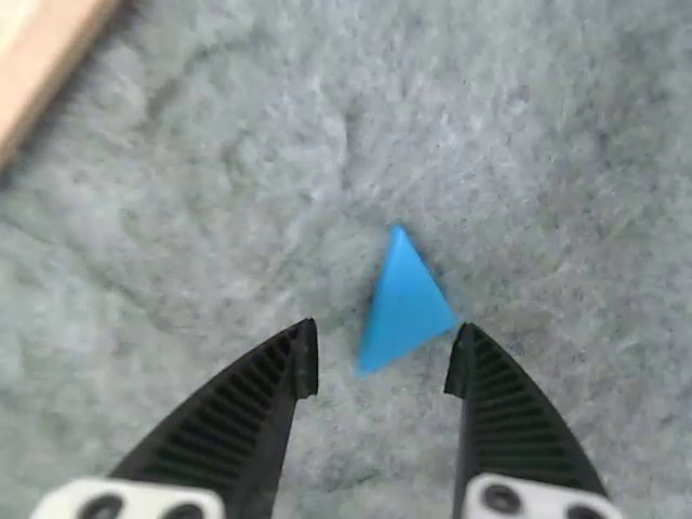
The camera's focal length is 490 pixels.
depth at the blue triangle at column 401, row 303: 13.9 cm
camera-to-spot at column 354, row 15 distance: 12.3 cm
camera-to-spot at column 30, row 185 distance: 12.6 cm
camera depth of the spot at column 120, row 140: 12.5 cm
